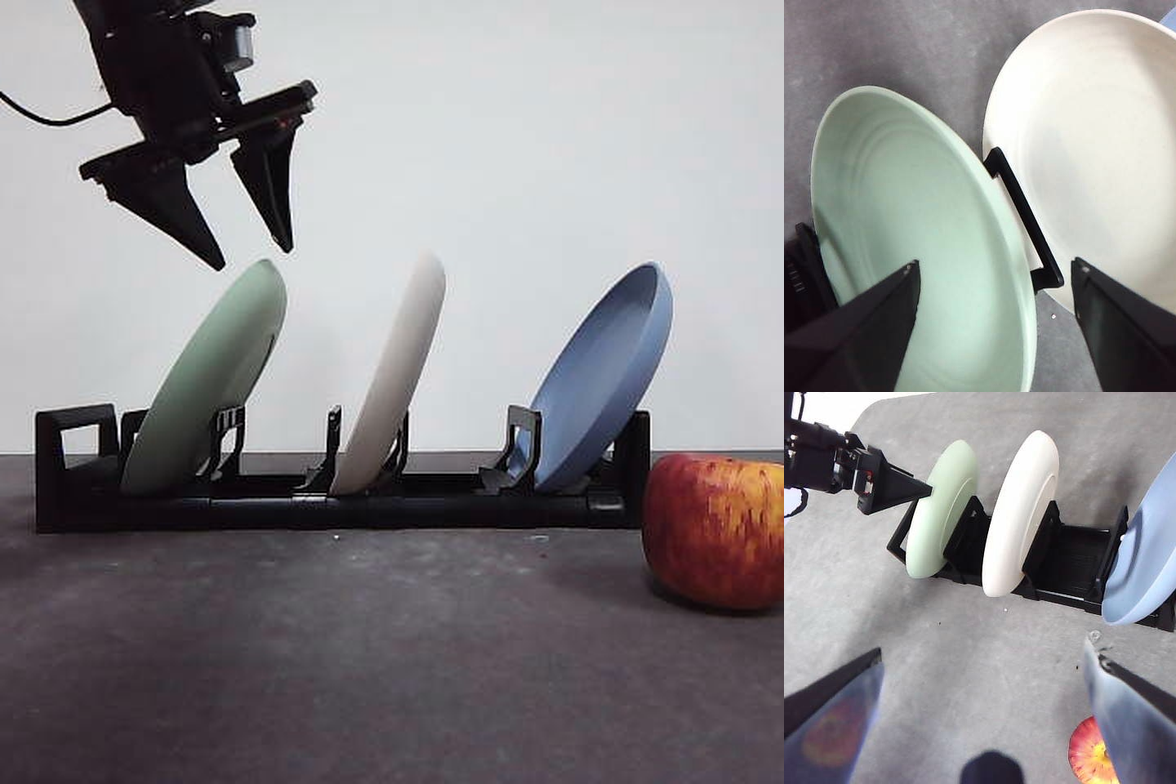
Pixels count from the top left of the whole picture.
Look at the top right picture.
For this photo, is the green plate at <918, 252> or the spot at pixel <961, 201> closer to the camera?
the spot at pixel <961, 201>

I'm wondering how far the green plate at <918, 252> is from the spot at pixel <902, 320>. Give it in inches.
~4.5 inches

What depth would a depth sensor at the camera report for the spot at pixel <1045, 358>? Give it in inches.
~12.2 inches

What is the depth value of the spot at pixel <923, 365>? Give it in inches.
~9.4 inches

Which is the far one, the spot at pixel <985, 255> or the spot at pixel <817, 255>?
the spot at pixel <817, 255>

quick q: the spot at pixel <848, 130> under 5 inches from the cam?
no

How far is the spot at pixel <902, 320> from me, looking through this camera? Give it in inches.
~4.5 inches

